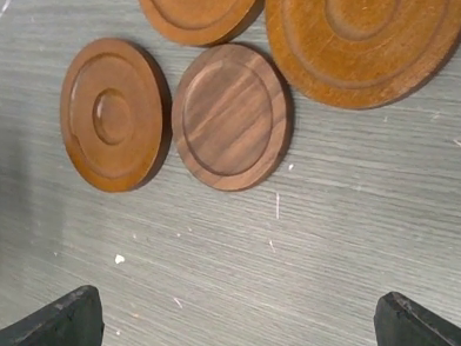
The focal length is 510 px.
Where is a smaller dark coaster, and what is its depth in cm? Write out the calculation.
Pixel: (232, 115)
Edge pixels: (232, 42), (232, 191)
Size in pixels = 191 - 42 = 149 px
Physical size ≈ 8.9 cm
Depth = focal length × physical size / size in pixels = 510 × 8.9 / 149 = 30.5 cm
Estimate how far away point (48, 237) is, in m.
0.45
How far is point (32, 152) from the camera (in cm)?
44.4
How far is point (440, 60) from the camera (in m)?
0.24
